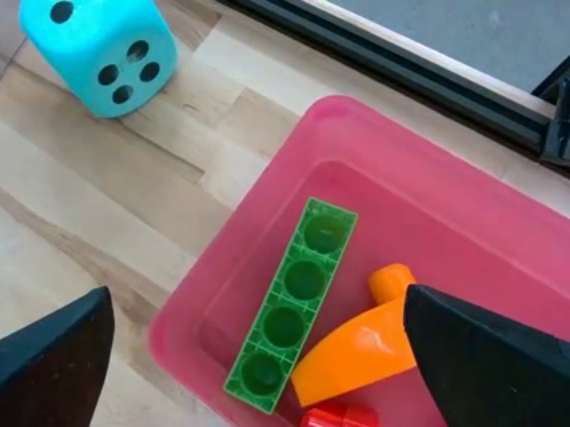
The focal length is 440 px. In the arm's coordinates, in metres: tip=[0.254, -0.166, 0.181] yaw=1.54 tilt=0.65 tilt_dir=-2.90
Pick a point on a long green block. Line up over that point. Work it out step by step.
Long green block: pixel (267, 358)
Where the gripper would land: (300, 336)
Offset right in the image ≈ -0.020 m
Offset up in the image ≈ -0.013 m
Image right, in the arm's axes = (cos(yaw), sin(yaw)) = (cos(1.54), sin(1.54)) = (0.031, 1.000)
Image up, in the arm's axes = (-sin(yaw), cos(yaw)) = (-1.000, 0.031)
Move = offset right · image right + offset up · image up = -0.020 · (0.031, 1.000) + (-0.013) · (-1.000, 0.031) = (0.012, -0.020) m
New position = tip + move = (0.254, -0.166) + (0.012, -0.020) = (0.266, -0.186) m
Length of the move = √(0.012² + (-0.020)²) = 0.023 m
Lined up before the move (within 0.02 m)? 0.023 ≥ 0.02, so no
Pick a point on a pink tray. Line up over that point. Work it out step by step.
Pink tray: pixel (487, 246)
Where the gripper would land: (300, 336)
Offset right in the image ≈ 0.122 m
Offset up in the image ≈ 0.058 m
Image right, in the arm's axes = (cos(yaw), sin(yaw)) = (cos(1.54), sin(1.54)) = (0.031, 1.000)
Image up, in the arm's axes = (-sin(yaw), cos(yaw)) = (-1.000, 0.031)
Move = offset right · image right + offset up · image up = 0.122 · (0.031, 1.000) + 0.058 · (-1.000, 0.031) = (-0.054, 0.124) m
New position = tip + move = (0.254, -0.166) + (-0.054, 0.124) = (0.200, -0.042) m
Length of the move = √((-0.054)² + 0.124²) = 0.135 m
Lined up before the move (within 0.02 m)? 0.135 ≥ 0.02, so no
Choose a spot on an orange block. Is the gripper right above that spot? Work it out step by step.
Orange block: pixel (362, 354)
Where the gripper would land: (300, 336)
Offset right in the image ≈ 0.034 m
Offset up in the image ≈ -0.011 m
Image right, in the arm's axes = (cos(yaw), sin(yaw)) = (cos(1.54), sin(1.54)) = (0.031, 1.000)
Image up, in the arm's axes = (-sin(yaw), cos(yaw)) = (-1.000, 0.031)
Move = offset right · image right + offset up · image up = 0.034 · (0.031, 1.000) + (-0.011) · (-1.000, 0.031) = (0.012, 0.034) m
New position = tip + move = (0.254, -0.166) + (0.012, 0.034) = (0.266, -0.132) m
Length of the move = √(0.012² + 0.034²) = 0.036 m
Lined up (within 0.02 m)? 0.036 ≥ 0.02, so no
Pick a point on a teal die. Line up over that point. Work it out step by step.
Teal die: pixel (102, 39)
Where the gripper would land: (300, 336)
Offset right in the image ≈ -0.114 m
Offset up in the image ≈ 0.182 m
Image right, in the arm's axes = (cos(yaw), sin(yaw)) = (cos(1.54), sin(1.54)) = (0.031, 1.000)
Image up, in the arm's axes = (-sin(yaw), cos(yaw)) = (-1.000, 0.031)
Move = offset right · image right + offset up · image up = -0.114 · (0.031, 1.000) + 0.182 · (-1.000, 0.031) = (-0.186, -0.108) m
New position = tip + move = (0.254, -0.166) + (-0.186, -0.108) = (0.068, -0.274) m
Length of the move = √((-0.186)² + (-0.108)²) = 0.215 m
Lined up before the move (within 0.02 m)? 0.215 ≥ 0.02, so no
